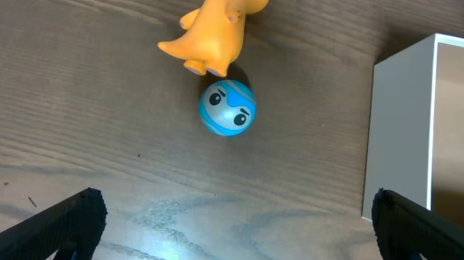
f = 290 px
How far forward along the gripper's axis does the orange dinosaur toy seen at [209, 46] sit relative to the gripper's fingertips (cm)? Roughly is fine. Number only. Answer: 21
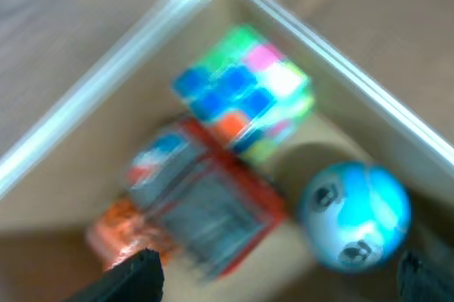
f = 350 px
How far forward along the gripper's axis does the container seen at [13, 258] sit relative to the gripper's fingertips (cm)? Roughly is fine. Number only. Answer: 6
